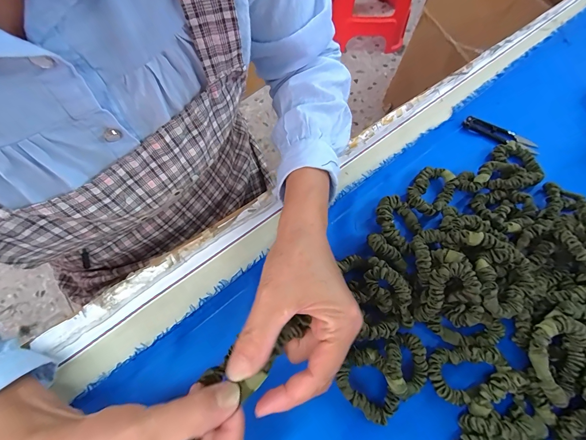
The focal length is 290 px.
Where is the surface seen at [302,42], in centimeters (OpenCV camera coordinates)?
(1.0, -16.8, 27.5)

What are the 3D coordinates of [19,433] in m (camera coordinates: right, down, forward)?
(-0.178, 0.139, 0.189)

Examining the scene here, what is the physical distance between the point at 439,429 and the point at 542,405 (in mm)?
95

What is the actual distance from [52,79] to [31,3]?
0.039 m

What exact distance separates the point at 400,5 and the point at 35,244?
4.977 ft

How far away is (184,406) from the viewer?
0.601 ft

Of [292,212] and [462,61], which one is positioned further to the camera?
[462,61]

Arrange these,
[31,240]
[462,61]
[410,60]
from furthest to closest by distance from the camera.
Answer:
1. [410,60]
2. [462,61]
3. [31,240]

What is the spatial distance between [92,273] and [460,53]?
104.6 cm

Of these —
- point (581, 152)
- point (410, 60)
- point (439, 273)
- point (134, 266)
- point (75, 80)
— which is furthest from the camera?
point (410, 60)

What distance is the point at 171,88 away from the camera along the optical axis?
8.74 inches

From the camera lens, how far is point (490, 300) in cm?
26.6

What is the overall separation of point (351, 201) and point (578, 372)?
10.32 inches

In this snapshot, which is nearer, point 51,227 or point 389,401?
point 51,227

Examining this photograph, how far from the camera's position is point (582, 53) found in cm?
48.5

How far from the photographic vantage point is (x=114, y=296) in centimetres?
29.6

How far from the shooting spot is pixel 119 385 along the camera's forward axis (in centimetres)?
27.3

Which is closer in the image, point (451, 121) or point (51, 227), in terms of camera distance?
point (51, 227)

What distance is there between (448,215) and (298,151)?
19.1 cm

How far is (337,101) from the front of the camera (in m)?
0.291

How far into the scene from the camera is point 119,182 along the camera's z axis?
0.764ft

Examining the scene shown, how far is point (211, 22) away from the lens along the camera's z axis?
0.672 feet

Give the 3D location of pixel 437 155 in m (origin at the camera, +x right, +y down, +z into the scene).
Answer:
(0.185, -0.082, 0.372)
